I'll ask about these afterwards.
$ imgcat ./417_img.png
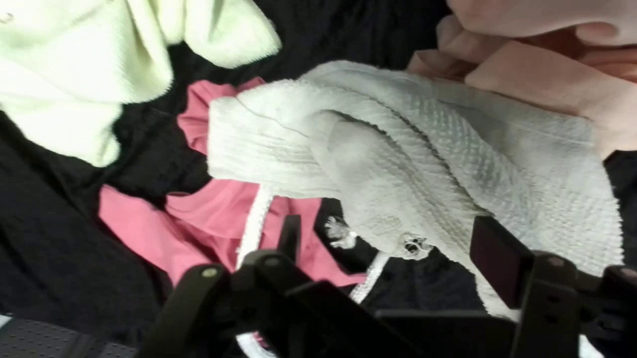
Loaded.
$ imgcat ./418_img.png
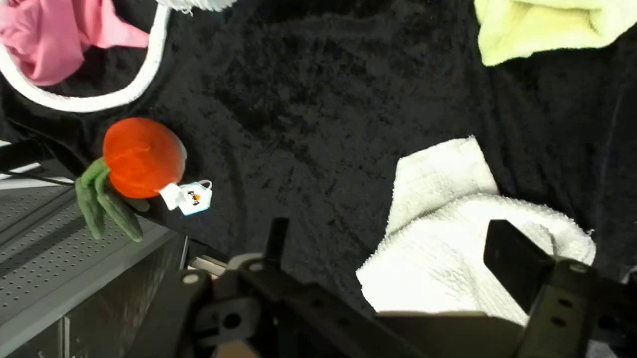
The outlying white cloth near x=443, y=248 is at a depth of 0.275 m.
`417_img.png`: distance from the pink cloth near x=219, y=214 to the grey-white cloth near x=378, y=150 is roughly 0.167 m
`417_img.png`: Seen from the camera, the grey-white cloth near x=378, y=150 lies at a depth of 0.189 m.
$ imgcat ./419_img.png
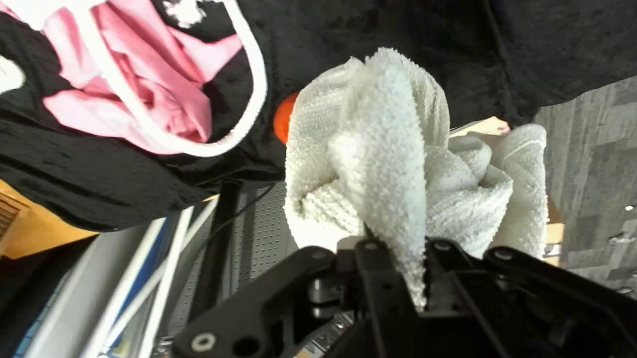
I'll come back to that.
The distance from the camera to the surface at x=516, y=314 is 0.087 m.
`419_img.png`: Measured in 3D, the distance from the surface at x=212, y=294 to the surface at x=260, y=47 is 0.279 m.
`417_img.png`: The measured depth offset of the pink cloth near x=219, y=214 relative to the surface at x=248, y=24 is 0.059 m.
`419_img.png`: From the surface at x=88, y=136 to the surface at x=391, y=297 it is 0.517 m.
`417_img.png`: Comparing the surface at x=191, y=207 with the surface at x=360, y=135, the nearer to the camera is the surface at x=360, y=135.
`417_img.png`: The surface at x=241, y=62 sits 0.267 m from the camera.
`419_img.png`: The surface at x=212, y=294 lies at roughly 0.421 m from the camera.
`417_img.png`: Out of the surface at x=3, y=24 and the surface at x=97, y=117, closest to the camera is the surface at x=3, y=24.
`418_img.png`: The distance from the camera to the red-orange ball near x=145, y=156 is 0.340 m.
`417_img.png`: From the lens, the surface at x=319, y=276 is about 0.356 m away.
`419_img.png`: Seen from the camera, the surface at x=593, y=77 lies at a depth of 0.401 m.
